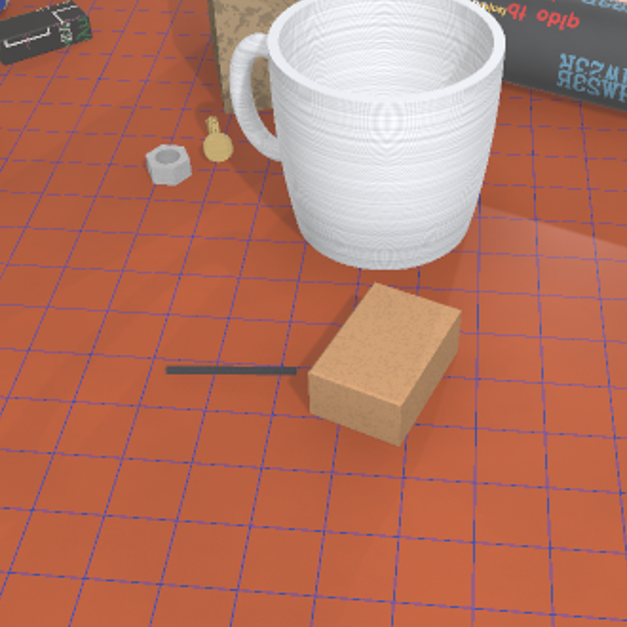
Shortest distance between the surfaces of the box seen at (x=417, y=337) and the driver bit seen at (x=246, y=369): 0.6 in
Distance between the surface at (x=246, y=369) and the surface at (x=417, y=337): 2.8 in
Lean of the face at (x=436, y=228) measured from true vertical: 9°
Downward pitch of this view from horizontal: 43°
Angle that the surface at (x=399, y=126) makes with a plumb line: 1°
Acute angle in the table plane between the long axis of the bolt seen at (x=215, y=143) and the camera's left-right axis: 79°
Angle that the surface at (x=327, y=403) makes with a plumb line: 0°
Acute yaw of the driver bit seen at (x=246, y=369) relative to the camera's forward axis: 86°
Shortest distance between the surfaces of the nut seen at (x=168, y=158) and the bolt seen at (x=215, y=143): 0.4 in
